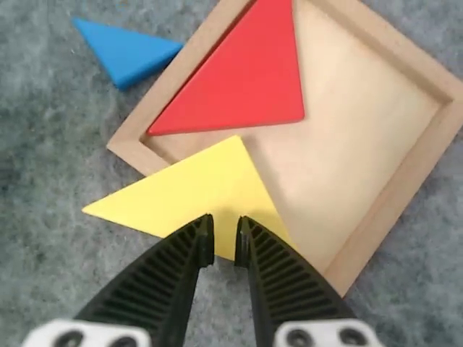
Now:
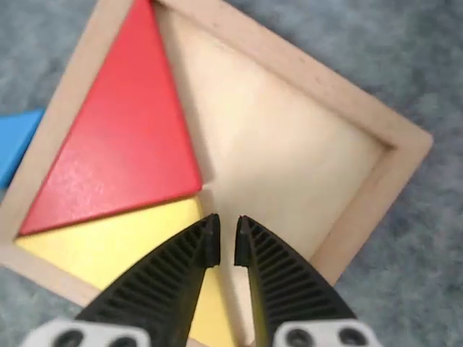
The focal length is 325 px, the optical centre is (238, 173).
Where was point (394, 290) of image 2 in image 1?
[423, 243]
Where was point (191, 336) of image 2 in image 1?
hidden
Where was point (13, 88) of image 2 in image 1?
[148, 17]
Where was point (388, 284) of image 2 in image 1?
[418, 236]
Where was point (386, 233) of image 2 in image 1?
[419, 190]
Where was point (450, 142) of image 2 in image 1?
out of view
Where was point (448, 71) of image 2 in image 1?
out of view
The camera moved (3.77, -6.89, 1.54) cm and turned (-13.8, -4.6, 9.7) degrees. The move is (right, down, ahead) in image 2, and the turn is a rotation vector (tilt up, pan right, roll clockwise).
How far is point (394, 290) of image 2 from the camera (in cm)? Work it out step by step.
Same point in image 1: (423, 243)
Lens distortion: small
With the camera's turn undone = (423, 243) rotated by (13.8, 4.6, -9.7) degrees = (460, 130)
Shift in y = 130 - 290 = -160 px
Pixels from centre = 130 - 173 = -43 px
Depth = (focal length × move down - pixels from centre × move ahead) / shift = (325 × (-6.89) - (-43) × 1.54) / (-160) = (-2239.25 - (-66.22)) / (-160) = -2173.03 / (-160) = 13.6 cm
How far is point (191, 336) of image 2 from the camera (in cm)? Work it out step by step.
Same point in image 1: hidden, so can't triangulate
Depth by eye ≈ 13.1 cm
